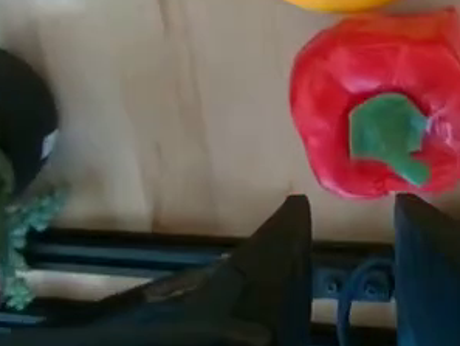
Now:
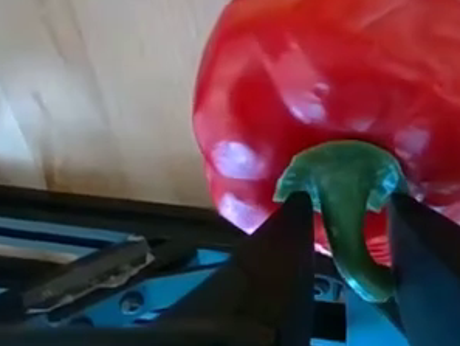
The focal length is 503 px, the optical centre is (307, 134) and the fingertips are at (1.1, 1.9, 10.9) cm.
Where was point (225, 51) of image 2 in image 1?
[303, 72]
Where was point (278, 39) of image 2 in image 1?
[333, 51]
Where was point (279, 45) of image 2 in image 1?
[334, 54]
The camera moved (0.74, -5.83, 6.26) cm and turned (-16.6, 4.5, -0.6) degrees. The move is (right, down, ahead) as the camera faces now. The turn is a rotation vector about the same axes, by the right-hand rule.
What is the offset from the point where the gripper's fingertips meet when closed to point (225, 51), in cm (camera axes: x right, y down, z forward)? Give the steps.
In image 1: (303, 72)
Lens distortion: small
With the camera's turn undone = (303, 72) rotated by (16.6, -4.5, 0.6) degrees = (263, -87)
Shift in y = -87 − 51 = -138 px
Pixels from centre = -87 − 134 = -221 px
Depth = (focal length × move down − pixels from centre × move ahead) / shift = (503 × (-5.83) − (-221) × 6.26) / (-138) = (-2932.49 − (-1383.46)) / (-138) = -1549.03 / (-138) = 11.2 cm
Right of the camera = (x − centre x) × depth / focal length = (225 − 307) × 11.2 / 503 = -1.8 cm
Down from the camera = (y − centre y) × depth / focal length = (51 − 134) × 11.2 / 503 = -1.8 cm
Offset = (right, down, depth) − fingertips = (-1.8, -1.8, 11.2) − (1.1, 1.9, 10.9) = (-2.9, -3.7, 0.3) cm
Between the fingers? no
